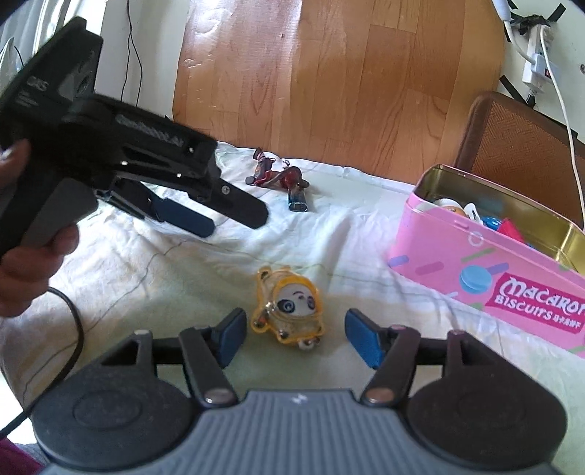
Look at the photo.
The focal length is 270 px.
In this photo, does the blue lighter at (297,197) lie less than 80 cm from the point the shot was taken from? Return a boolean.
true

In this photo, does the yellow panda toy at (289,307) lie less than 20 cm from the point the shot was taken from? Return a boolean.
true

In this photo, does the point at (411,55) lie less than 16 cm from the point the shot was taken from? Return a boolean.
false

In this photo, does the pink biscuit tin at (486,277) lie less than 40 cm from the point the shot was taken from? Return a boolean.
true

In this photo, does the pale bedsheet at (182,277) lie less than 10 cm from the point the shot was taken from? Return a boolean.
false

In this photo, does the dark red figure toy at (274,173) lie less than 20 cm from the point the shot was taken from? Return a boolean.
false

